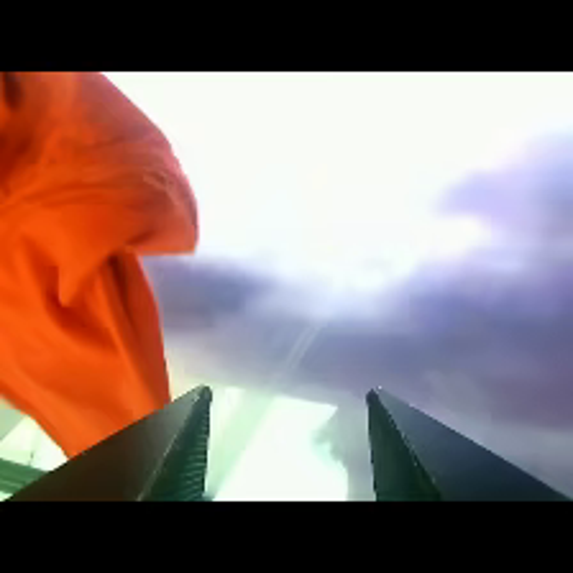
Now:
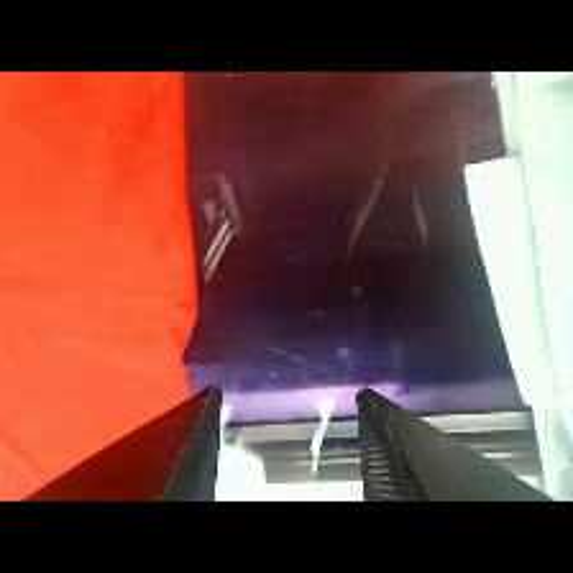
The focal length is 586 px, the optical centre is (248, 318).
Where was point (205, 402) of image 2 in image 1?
on the gripper
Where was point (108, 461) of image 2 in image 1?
on the gripper
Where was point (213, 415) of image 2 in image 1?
on the gripper
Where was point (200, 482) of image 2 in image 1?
on the gripper
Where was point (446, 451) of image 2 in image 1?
on the gripper
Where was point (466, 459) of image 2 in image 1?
on the gripper
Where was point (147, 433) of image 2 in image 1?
on the gripper
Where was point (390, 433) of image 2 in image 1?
on the gripper
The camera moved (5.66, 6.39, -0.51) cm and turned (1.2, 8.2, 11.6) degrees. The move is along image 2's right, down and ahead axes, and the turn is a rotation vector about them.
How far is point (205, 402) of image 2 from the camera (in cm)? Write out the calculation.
Match in image 1: it moves with the camera, so can't triangulate
Depth: about 15.2 cm
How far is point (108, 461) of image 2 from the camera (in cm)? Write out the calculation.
Match in image 1: it moves with the camera, so can't triangulate
Depth: about 11.5 cm
